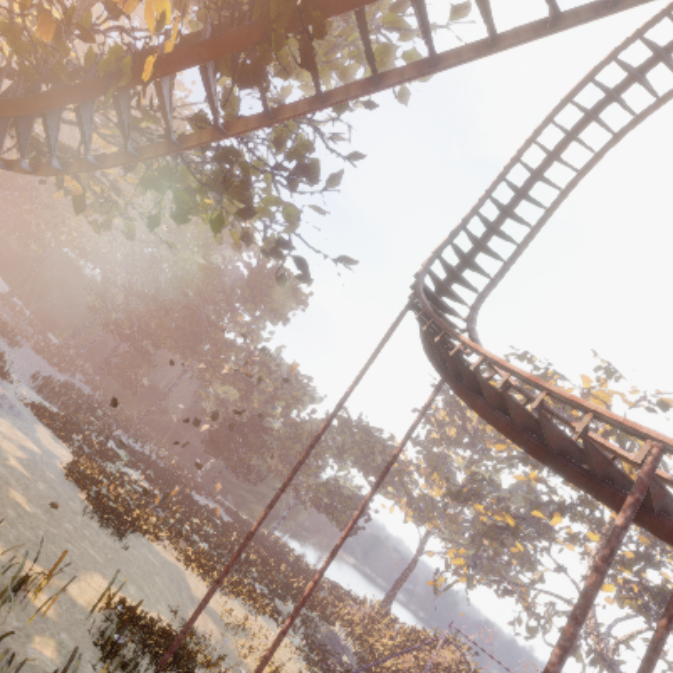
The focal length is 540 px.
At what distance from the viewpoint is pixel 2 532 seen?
44.1 feet

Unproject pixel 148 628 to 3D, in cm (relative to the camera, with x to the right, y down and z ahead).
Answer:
(-522, 787, 1493)

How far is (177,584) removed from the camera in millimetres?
21669

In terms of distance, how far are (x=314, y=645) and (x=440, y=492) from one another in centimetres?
3659

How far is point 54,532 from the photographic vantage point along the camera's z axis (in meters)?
15.9

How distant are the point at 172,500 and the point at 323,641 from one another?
43.7 ft

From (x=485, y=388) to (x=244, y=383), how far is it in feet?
176

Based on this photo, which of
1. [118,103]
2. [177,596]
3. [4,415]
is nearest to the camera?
[118,103]

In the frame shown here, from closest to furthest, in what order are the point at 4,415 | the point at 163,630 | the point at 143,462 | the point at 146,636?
the point at 146,636 → the point at 163,630 → the point at 4,415 → the point at 143,462

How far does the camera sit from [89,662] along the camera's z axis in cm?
1113

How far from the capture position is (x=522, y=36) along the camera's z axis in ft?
27.6

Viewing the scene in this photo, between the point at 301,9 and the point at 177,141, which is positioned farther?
the point at 177,141

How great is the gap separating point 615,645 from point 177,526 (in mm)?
31667

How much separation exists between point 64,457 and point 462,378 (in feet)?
65.7

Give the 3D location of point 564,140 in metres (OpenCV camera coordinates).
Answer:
(8.08, -7.20, 20.12)

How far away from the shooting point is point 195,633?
60.6 ft

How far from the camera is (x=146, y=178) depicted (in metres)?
11.5

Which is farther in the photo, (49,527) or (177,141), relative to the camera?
(49,527)

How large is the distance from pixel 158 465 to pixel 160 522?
66.5ft

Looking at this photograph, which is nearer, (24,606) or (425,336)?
(24,606)

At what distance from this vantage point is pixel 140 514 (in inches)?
971

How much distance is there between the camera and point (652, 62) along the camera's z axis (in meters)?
17.8

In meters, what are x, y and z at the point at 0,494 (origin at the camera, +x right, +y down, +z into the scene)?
(-10.00, 4.66, 15.23)
